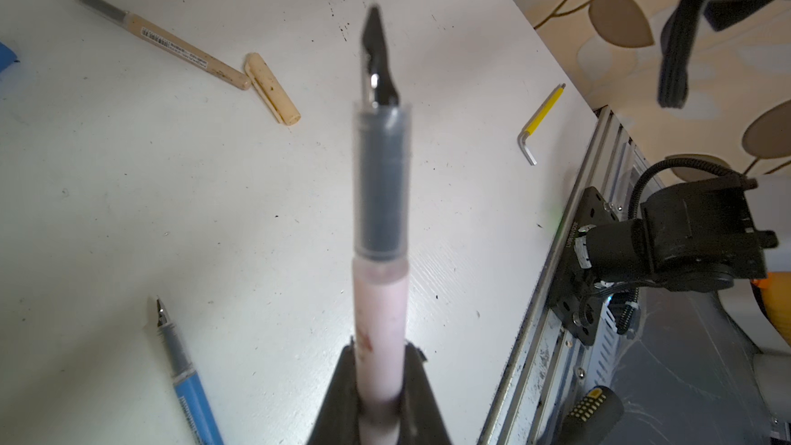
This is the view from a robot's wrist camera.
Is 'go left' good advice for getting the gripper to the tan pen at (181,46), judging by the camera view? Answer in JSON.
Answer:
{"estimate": "yes"}
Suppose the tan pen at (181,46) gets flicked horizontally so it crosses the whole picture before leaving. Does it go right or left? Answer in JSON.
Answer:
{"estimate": "right"}
